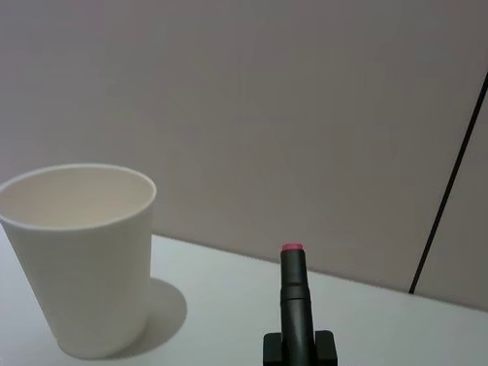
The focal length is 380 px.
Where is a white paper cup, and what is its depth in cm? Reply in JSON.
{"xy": [98, 311], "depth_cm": 24.0}
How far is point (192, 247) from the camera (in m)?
0.392
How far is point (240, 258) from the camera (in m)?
0.385
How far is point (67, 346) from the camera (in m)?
0.261
